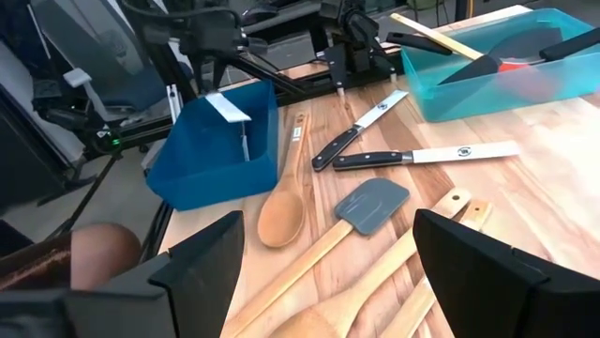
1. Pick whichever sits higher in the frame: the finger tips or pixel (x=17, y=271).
The finger tips are higher in the frame.
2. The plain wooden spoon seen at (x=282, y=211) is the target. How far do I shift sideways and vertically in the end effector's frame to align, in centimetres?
Move the gripper 4.4 cm to the left and 14.4 cm down.
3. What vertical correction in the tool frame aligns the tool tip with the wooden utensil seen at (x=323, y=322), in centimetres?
The gripper's vertical error to the wooden utensil seen at (x=323, y=322), expressed in its own frame, is 18.0 cm down.
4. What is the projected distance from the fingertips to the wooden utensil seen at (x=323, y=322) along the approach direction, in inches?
Approx. 4.7 in.
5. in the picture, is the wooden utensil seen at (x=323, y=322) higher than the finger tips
No.
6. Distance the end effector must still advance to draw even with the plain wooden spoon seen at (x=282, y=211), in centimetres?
It's 26.9 cm.
